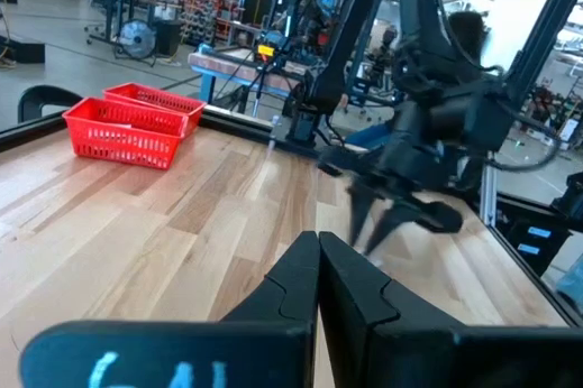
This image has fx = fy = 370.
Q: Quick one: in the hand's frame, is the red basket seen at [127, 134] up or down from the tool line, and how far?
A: 39 millimeters down
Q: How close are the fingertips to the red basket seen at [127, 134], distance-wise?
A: Approx. 446 millimeters
